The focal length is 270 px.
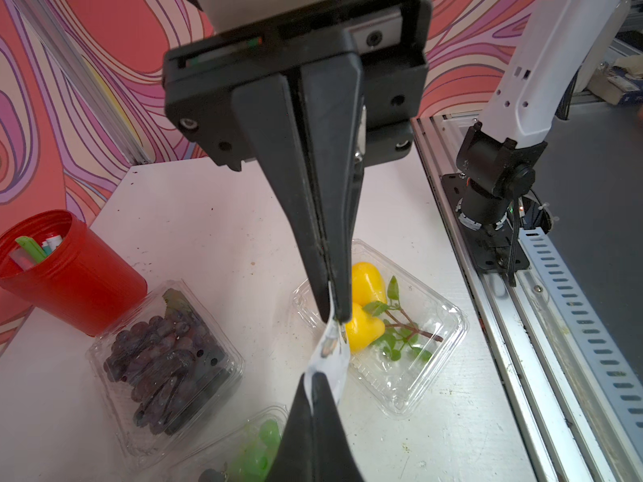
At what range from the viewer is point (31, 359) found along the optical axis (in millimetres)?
397

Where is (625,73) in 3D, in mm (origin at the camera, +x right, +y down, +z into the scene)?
(653, -338, 598)

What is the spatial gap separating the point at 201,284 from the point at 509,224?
1.654 ft

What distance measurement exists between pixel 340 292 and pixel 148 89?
742 mm

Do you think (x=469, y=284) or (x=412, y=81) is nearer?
(x=412, y=81)

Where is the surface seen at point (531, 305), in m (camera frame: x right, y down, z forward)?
(0.271, 0.078, 0.361)

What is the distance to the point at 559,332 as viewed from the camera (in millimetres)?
337

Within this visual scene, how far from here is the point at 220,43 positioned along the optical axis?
3.97 inches

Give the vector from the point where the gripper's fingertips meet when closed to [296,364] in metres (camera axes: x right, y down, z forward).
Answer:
(-0.029, 0.100, 0.252)

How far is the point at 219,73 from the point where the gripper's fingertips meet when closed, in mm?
112

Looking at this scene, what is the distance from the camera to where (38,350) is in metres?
0.406

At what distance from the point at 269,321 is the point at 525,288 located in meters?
0.352

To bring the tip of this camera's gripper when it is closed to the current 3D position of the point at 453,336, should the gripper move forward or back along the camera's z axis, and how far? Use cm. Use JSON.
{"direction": "forward", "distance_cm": 19.8}

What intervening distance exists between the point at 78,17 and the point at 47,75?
12.6cm

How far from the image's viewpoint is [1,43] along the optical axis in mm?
451

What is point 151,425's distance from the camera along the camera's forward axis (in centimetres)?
27.2

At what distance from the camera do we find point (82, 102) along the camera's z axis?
59.1cm

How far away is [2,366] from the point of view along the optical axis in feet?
1.299

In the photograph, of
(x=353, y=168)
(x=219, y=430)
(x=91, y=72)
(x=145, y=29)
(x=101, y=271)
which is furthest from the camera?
(x=91, y=72)

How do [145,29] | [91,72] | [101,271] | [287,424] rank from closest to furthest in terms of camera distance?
1. [287,424]
2. [101,271]
3. [145,29]
4. [91,72]

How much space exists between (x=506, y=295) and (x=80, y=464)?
0.563m

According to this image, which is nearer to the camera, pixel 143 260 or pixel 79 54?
pixel 143 260

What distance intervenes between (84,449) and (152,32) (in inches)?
26.33

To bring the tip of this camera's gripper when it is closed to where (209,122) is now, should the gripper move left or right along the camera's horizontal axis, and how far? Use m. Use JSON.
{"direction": "left", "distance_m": 0.043}

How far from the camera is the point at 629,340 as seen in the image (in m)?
0.325

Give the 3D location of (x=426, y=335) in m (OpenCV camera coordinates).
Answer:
(0.117, 0.099, 0.309)

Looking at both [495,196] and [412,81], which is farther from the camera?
[495,196]
